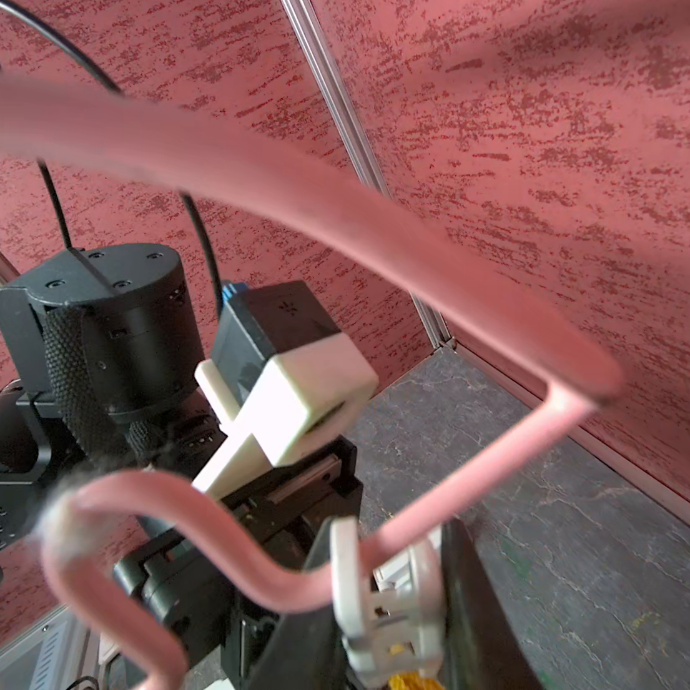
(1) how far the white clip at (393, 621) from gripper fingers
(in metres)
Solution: 0.016 metres.
